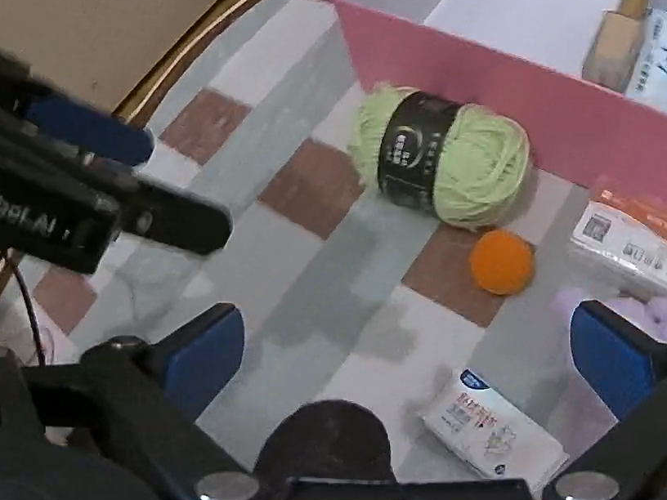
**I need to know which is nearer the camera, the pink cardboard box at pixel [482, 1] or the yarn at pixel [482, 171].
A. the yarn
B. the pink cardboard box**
A

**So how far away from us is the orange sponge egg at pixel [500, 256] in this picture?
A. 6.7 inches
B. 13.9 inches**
B

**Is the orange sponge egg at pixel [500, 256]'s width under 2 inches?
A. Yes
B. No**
A

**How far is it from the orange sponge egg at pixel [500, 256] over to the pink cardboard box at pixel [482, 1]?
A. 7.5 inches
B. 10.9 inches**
B

